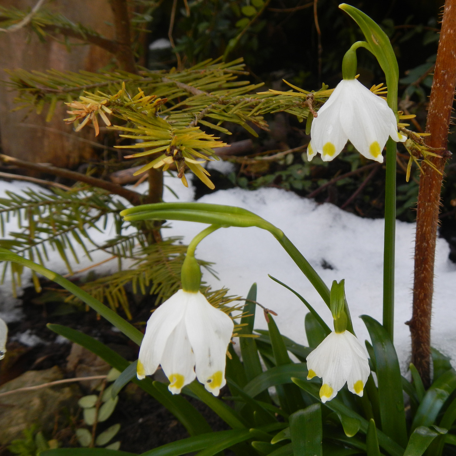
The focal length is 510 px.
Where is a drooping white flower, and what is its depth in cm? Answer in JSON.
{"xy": [186, 341], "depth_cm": 11.9}
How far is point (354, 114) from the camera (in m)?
0.129
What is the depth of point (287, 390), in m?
0.200
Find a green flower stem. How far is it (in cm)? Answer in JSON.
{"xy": [391, 78], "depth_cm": 14.2}
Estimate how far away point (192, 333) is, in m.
0.118
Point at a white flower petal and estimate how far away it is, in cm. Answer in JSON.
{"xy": [208, 341], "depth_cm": 11.9}
